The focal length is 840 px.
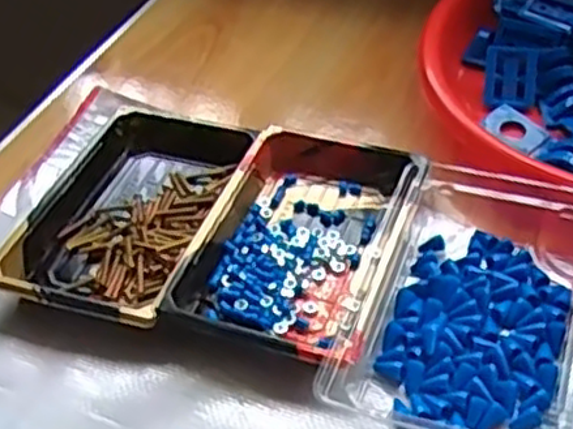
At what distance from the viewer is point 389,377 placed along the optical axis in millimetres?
423

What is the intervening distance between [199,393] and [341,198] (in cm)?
15.7

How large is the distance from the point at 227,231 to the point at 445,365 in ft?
0.50

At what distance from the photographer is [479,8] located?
2.053 ft

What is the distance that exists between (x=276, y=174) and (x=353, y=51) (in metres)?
0.16

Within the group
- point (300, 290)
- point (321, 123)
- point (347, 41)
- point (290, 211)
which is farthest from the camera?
point (347, 41)

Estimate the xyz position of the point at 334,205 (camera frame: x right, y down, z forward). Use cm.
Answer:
(3.0, -0.6, 52.1)

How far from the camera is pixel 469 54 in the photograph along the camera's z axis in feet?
2.01

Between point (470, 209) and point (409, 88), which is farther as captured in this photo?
point (409, 88)

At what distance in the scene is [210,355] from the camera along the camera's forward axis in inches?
17.63

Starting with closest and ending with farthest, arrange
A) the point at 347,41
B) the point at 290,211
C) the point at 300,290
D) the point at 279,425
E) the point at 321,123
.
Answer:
1. the point at 279,425
2. the point at 300,290
3. the point at 290,211
4. the point at 321,123
5. the point at 347,41

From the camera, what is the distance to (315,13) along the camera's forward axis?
0.69 metres

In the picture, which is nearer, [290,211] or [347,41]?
[290,211]

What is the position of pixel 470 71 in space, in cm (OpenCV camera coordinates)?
(13.2, -10.3, 59.1)

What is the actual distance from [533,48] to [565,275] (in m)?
0.19

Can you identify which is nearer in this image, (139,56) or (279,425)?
(279,425)

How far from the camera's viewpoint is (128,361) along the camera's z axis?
0.45m

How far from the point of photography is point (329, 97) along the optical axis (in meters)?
0.61

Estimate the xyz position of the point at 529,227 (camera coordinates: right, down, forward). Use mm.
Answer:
(145, 8, 492)

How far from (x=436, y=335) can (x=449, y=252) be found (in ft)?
0.22

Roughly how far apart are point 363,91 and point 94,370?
28.3 centimetres

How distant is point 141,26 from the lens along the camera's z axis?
697 mm

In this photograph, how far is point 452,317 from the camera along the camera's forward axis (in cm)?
44.2
